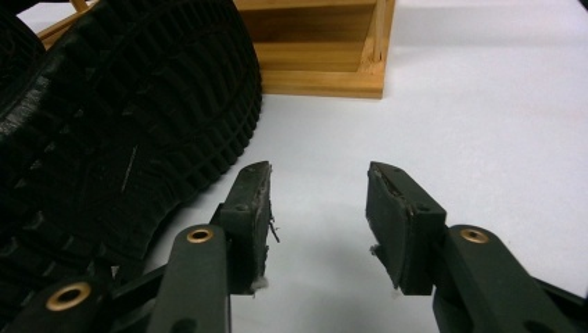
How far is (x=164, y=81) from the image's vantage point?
137 mm

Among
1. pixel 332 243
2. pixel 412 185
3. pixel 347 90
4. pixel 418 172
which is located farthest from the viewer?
pixel 347 90

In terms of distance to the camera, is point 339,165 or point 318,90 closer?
point 339,165

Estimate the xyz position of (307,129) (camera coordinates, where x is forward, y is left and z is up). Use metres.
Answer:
(0.206, -0.009, 0.025)

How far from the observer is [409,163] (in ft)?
0.570

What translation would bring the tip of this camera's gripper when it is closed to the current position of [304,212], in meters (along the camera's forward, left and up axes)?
(0.048, 0.003, -0.018)

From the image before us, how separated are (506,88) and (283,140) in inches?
6.26

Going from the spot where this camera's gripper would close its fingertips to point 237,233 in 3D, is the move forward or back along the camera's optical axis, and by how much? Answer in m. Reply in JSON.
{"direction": "back", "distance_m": 0.038}

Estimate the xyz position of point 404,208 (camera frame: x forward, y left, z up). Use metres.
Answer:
(0.077, -0.028, -0.011)

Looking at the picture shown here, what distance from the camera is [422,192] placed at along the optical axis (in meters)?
0.082

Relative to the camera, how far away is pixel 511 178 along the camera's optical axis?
15.7cm

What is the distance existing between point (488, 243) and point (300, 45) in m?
0.258

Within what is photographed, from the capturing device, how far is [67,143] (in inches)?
4.12

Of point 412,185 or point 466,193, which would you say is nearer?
point 412,185

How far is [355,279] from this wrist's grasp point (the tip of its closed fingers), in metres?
0.052

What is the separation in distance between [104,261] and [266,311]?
0.069 metres

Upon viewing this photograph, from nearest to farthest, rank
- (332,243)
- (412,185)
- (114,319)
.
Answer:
(114,319), (412,185), (332,243)

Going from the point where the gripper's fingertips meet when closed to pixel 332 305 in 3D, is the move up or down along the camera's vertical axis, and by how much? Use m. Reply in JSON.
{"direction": "down", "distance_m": 0.052}

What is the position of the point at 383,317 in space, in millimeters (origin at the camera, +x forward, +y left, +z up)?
(121, -36, -61)

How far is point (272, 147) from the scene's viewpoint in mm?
199

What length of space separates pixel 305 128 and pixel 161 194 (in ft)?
0.339

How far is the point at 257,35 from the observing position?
31.6 centimetres

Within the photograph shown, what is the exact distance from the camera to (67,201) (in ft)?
0.346

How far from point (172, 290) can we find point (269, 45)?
279 mm

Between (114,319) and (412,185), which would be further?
(412,185)

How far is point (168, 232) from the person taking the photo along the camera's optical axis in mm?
164

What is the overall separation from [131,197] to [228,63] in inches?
3.68
